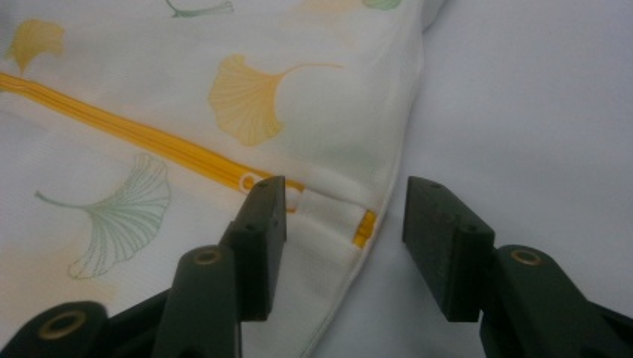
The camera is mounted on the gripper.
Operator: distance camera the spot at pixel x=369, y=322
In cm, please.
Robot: 10.1 cm from the camera.
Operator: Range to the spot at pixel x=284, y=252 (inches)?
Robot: Close to 4.3 in.
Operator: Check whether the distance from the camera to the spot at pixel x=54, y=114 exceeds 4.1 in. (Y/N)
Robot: Y
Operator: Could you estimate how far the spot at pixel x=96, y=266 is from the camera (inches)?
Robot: Approximately 4.9 in.
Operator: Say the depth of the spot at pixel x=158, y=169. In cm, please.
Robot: The depth is 15.0 cm.
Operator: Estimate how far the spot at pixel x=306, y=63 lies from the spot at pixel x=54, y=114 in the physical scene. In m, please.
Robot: The distance is about 0.146 m.
